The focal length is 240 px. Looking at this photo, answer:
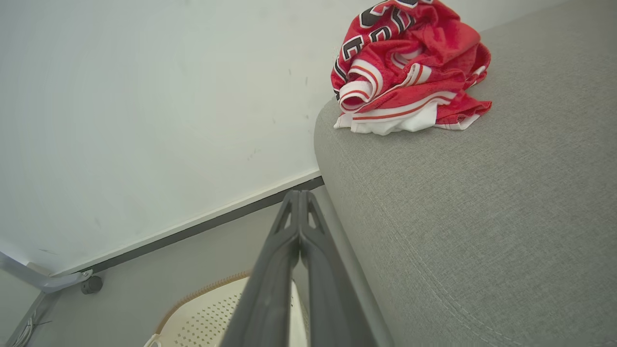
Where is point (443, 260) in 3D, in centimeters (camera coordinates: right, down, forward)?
(11.5, 5.7, 19.3)

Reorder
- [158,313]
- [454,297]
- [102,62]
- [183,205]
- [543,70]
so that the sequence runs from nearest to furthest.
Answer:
[454,297]
[543,70]
[102,62]
[158,313]
[183,205]

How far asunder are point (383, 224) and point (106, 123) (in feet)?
2.349

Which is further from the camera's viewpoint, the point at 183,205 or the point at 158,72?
the point at 183,205

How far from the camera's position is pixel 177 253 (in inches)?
31.86

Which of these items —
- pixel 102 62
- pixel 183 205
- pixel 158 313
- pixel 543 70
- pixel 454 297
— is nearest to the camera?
pixel 454 297

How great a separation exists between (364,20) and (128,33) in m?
0.531

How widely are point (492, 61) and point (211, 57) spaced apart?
0.555m

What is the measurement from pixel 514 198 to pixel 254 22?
0.581 metres

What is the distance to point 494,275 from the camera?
16.5 cm

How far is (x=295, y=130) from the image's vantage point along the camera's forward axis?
673 mm

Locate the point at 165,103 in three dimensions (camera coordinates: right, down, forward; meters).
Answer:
(-0.361, -0.226, 0.574)

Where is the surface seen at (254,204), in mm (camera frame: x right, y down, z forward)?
(-185, 40, 801)

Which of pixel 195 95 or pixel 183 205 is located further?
pixel 183 205

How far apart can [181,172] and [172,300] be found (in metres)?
0.381

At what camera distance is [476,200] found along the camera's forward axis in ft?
0.653

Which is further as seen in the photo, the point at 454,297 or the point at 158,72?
the point at 158,72

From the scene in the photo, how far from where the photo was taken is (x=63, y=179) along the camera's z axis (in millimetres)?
637

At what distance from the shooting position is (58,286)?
2.468 feet

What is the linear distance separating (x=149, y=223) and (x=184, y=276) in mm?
227

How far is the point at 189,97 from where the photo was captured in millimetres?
575

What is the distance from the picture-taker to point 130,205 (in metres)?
0.726

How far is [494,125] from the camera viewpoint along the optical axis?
0.240 metres
